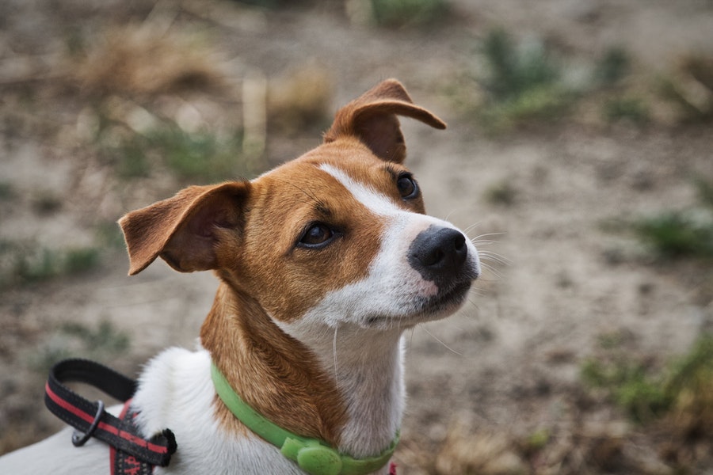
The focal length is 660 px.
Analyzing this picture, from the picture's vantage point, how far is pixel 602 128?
645cm

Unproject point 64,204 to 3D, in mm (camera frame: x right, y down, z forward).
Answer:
(-2519, -284, 5723)

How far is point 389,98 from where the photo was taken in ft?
9.94

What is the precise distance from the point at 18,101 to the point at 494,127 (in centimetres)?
489

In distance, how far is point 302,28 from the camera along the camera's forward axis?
8719 mm

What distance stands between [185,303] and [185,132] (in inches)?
90.4

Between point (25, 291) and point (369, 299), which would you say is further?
point (25, 291)

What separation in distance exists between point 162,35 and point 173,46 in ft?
1.84

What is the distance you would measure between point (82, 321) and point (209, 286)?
0.91 m

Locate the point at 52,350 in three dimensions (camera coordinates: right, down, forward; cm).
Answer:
(-188, 70, 411)

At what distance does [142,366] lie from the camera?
296 cm

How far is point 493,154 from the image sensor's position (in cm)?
626

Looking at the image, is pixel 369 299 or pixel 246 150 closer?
pixel 369 299

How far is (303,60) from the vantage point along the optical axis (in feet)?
26.5

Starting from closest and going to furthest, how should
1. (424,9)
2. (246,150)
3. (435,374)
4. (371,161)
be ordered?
(371,161), (435,374), (246,150), (424,9)

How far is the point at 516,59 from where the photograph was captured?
6.84 metres

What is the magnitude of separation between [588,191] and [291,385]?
4.08m

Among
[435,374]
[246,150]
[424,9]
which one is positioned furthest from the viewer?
[424,9]

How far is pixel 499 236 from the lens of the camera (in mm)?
5309

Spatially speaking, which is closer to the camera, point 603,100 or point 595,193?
point 595,193

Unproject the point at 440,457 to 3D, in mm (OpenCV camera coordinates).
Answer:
(442, 1152, 3477)

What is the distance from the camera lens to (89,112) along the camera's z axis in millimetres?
6852

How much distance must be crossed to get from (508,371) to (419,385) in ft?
1.85
